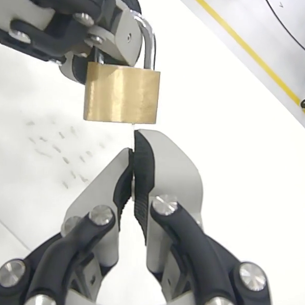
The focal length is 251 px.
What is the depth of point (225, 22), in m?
1.97
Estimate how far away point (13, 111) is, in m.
0.24
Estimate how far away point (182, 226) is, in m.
0.08
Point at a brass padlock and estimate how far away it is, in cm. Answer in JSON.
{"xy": [122, 94], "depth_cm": 14.1}
